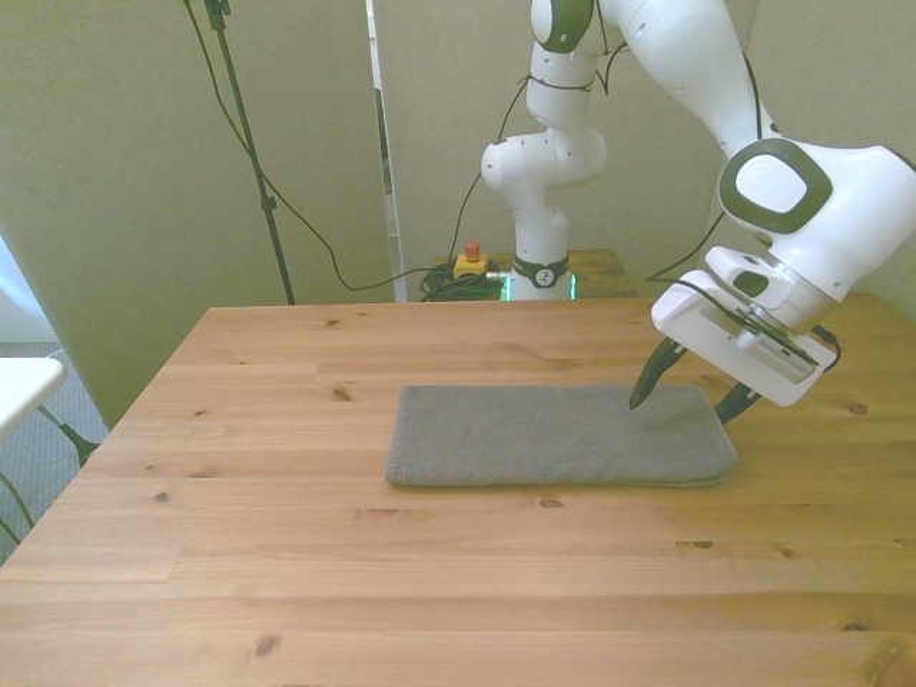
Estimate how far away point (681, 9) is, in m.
0.628
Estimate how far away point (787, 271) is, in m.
0.553
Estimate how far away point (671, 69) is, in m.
0.661
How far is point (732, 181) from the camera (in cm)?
58.2
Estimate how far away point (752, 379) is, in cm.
62.1
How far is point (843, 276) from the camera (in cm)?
53.8
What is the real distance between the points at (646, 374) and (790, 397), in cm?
15.7
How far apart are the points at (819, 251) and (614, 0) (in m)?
0.407
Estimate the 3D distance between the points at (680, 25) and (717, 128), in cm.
13.9
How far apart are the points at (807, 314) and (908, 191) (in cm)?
13.2
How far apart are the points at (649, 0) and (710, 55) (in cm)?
9.5
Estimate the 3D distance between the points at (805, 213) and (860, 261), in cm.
6.6
